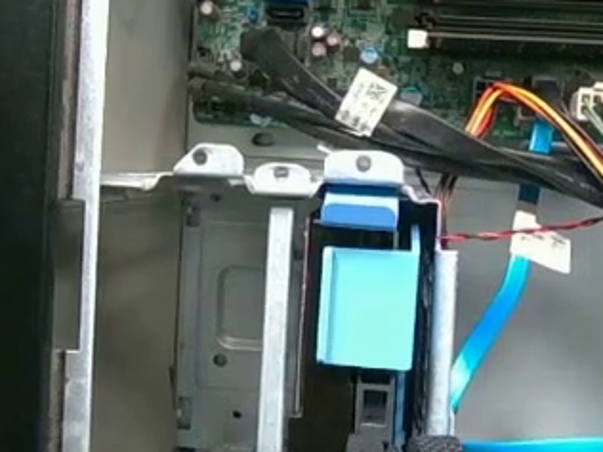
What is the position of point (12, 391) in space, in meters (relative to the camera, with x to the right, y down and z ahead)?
(-0.059, 0.034, 0.160)

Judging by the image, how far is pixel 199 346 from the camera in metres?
0.332

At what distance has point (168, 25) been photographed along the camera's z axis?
0.282 m

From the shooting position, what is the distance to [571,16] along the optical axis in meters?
0.286

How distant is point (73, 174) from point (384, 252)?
0.068 meters

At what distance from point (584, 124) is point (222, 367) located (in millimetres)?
179

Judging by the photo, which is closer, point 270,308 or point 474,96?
point 270,308

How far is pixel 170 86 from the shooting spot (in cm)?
29.1

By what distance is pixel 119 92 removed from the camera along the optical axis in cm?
23.8

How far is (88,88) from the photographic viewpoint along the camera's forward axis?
0.524 feet

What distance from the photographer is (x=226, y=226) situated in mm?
326

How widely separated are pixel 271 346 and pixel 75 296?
4.4 cm

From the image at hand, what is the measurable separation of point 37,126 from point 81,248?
1.06 inches

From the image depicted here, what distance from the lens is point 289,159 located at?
0.318 meters

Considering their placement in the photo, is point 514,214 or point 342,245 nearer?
point 342,245

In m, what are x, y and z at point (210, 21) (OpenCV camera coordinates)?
(-0.036, -0.082, 0.304)

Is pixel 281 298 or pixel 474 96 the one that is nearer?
pixel 281 298

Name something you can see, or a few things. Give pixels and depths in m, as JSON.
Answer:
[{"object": "disk", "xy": [365, 306], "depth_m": 0.168}]
